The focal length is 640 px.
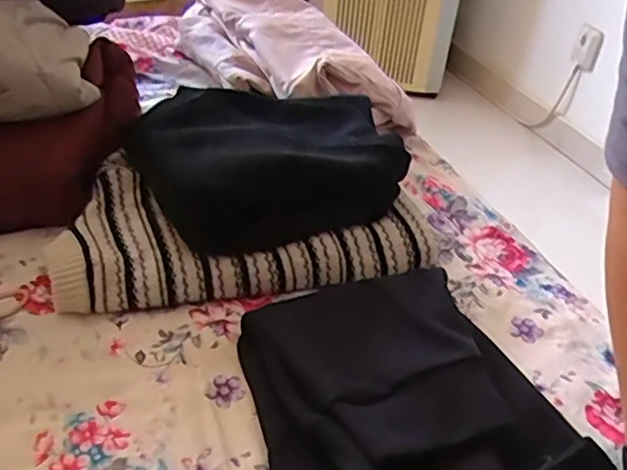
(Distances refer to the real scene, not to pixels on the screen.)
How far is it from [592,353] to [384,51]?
5.792 ft

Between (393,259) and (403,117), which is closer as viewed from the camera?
(393,259)

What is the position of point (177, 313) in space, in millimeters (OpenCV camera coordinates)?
(-123, 71, 575)

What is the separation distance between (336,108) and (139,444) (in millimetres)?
434

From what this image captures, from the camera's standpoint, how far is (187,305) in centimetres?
58.0

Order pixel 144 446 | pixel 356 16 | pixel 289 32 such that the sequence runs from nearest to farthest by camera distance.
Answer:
pixel 144 446, pixel 289 32, pixel 356 16

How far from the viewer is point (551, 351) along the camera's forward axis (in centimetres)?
56.9

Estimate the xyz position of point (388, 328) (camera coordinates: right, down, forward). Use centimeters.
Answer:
(6.2, 7.7, 52.5)

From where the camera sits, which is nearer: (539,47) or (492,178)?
(539,47)

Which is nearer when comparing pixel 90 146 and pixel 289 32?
pixel 90 146

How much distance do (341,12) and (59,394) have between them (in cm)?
191.0

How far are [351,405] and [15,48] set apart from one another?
0.440 m

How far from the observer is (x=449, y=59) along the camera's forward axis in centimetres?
218.3

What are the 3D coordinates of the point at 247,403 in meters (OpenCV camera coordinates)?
(-0.053, 0.134, 0.503)

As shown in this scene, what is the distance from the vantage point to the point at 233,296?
59.1 cm

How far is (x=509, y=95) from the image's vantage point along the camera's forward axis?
2265 mm

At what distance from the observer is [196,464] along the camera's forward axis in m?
0.452

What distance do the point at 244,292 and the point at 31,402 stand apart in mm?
201

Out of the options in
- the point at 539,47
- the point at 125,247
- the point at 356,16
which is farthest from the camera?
the point at 356,16

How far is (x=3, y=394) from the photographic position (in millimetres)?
489

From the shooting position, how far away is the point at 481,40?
7.149 feet

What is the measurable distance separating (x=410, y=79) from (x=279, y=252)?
68.65 inches

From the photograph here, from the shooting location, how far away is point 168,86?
0.960m
